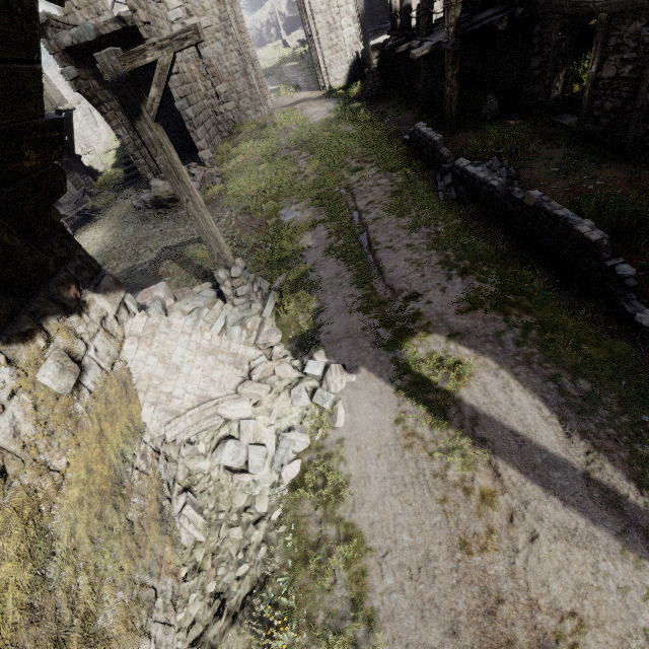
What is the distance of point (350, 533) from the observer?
377 centimetres

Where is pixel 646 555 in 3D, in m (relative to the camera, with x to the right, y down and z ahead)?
(2.96, 2.12, 2.98)

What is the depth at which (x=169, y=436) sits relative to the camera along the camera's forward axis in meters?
4.64

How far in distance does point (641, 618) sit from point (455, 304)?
13.4 feet

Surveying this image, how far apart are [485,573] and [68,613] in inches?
150

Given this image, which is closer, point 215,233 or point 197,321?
point 215,233

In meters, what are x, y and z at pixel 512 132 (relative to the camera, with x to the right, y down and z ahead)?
(5.46, -5.57, 9.41)

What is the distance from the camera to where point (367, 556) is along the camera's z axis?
11.7 feet

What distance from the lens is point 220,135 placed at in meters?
19.1

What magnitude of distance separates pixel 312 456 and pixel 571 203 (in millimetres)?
7244

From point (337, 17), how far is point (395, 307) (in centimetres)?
1966

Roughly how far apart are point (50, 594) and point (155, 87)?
20.0 ft

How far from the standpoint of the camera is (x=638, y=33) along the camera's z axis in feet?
21.2

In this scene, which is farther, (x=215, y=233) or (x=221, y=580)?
(x=215, y=233)

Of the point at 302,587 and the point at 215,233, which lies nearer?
the point at 302,587

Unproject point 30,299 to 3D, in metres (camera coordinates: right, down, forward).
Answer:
(-3.22, -0.27, 3.56)

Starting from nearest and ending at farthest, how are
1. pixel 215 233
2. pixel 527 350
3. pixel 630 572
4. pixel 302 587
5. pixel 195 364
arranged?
pixel 630 572
pixel 302 587
pixel 527 350
pixel 195 364
pixel 215 233

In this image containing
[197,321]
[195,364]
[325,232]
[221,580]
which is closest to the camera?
[221,580]

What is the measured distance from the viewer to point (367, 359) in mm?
5430

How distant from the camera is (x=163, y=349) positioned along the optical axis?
201 inches

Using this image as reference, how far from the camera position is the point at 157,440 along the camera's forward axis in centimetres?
471

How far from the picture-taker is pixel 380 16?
71.4 ft

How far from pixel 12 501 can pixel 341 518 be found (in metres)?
3.17
